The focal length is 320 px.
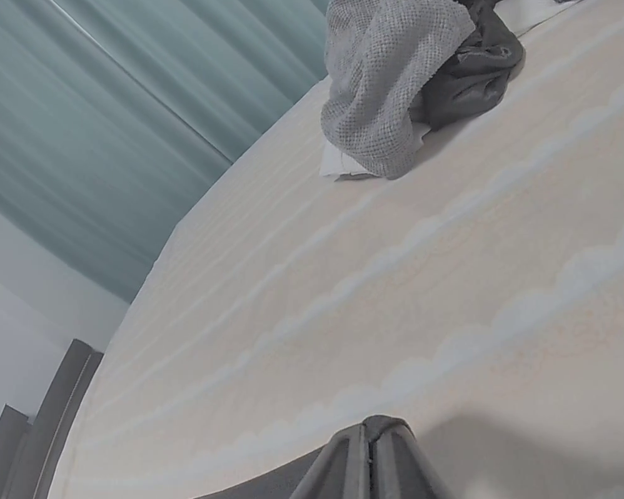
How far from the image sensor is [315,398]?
6.34 inches

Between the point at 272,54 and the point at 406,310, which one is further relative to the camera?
the point at 272,54

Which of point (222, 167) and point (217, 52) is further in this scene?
point (222, 167)

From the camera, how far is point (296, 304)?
9.23 inches

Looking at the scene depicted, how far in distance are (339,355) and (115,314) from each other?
270.1 centimetres

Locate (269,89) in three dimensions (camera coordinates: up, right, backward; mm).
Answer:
(708, -201, -1370)

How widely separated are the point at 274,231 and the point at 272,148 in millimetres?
487

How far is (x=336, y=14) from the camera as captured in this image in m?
0.249

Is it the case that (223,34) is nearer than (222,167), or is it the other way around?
(223,34)

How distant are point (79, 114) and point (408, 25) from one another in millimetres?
1875

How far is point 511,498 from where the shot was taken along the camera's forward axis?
0.230ft

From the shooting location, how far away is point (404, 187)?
22.1 centimetres

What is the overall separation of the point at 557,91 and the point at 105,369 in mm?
1034

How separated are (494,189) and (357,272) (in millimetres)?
95

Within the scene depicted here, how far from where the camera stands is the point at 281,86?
1.360 meters

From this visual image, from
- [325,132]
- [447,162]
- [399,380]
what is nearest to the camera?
[399,380]

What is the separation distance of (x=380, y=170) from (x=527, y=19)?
229 millimetres

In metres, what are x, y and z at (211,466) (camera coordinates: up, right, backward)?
(-0.145, -0.073, -0.193)

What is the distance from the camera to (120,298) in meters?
2.403

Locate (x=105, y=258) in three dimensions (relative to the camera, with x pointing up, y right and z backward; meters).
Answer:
(-0.054, -1.449, -2.114)

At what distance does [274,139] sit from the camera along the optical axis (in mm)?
898

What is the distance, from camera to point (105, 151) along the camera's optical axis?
1592mm

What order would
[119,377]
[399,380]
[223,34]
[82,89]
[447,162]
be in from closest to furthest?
[399,380], [447,162], [119,377], [223,34], [82,89]
